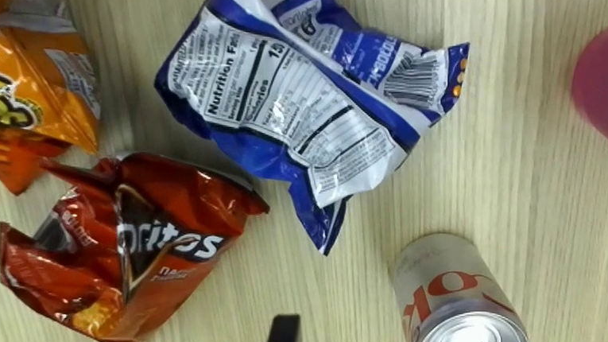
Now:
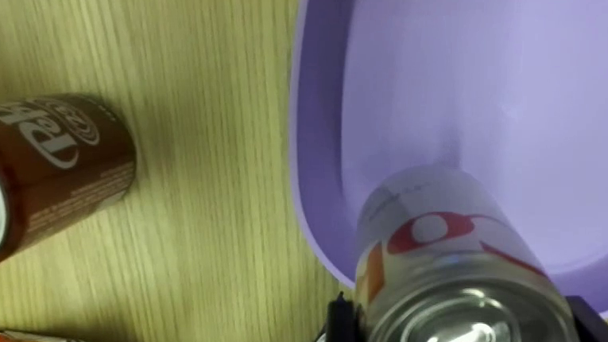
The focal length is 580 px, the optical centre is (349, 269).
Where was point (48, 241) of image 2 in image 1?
out of view
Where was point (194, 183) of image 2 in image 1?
out of view
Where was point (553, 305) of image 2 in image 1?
moved
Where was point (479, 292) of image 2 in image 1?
moved
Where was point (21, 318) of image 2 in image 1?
out of view
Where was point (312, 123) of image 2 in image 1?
out of view
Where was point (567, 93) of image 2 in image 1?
out of view
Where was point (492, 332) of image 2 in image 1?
moved
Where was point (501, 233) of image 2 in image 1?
moved
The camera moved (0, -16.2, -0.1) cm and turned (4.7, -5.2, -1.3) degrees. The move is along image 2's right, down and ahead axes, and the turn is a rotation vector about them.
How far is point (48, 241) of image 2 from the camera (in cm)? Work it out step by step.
Same point in image 1: out of view, so can't triangulate
Depth ≈ 30.6 cm
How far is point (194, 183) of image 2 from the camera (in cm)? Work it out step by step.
Same point in image 1: out of view, so can't triangulate
Depth ≈ 29.0 cm
